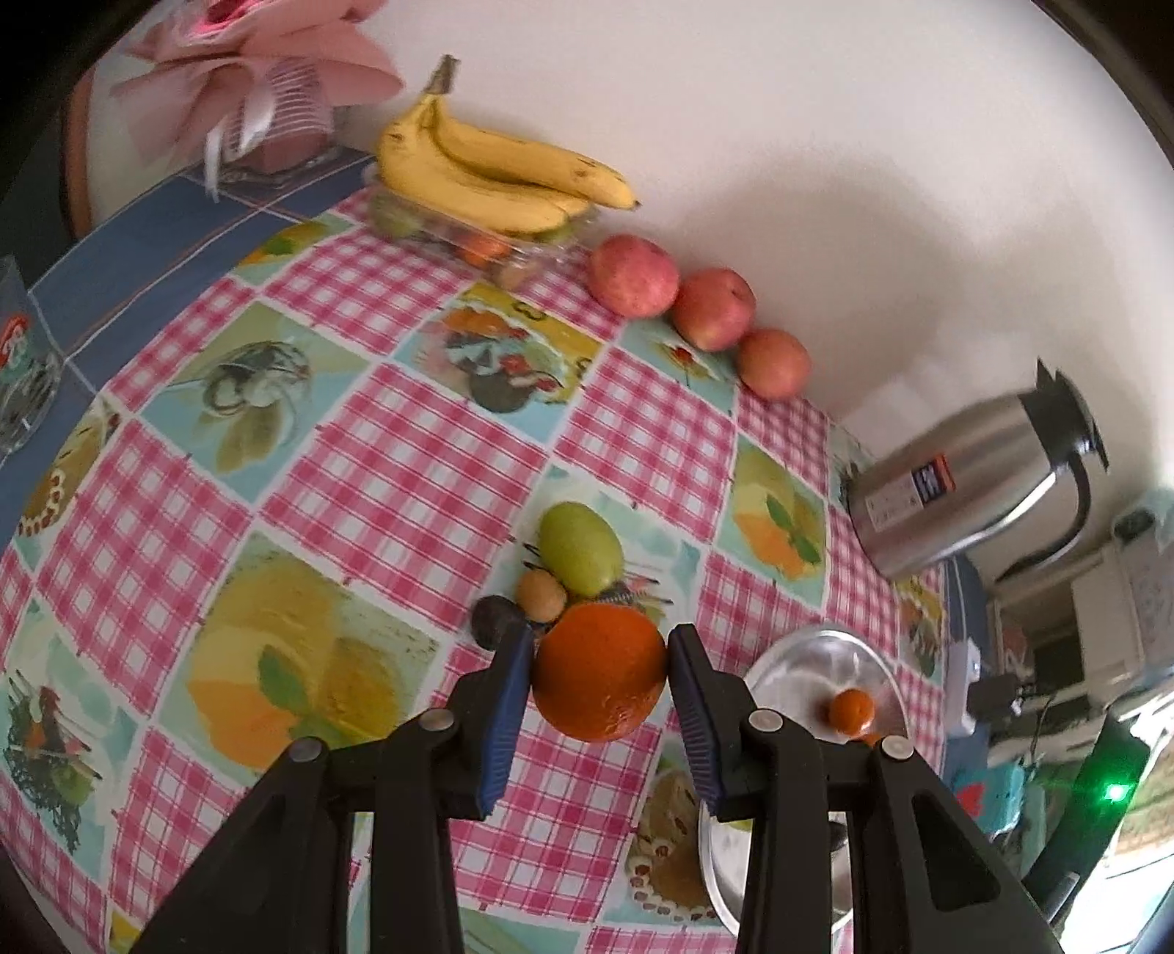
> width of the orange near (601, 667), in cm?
3.3 centimetres
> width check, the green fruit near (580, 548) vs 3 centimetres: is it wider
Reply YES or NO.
YES
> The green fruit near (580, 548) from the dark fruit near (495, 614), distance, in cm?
5.2 centimetres
